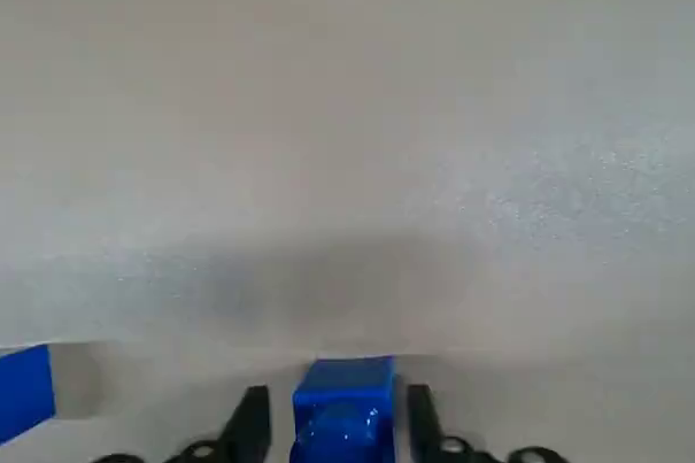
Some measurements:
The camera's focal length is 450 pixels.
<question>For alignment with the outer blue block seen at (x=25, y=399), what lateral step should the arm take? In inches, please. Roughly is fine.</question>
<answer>5 in left</answer>
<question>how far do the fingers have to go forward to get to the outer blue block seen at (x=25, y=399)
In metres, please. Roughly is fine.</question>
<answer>0.02 m</answer>
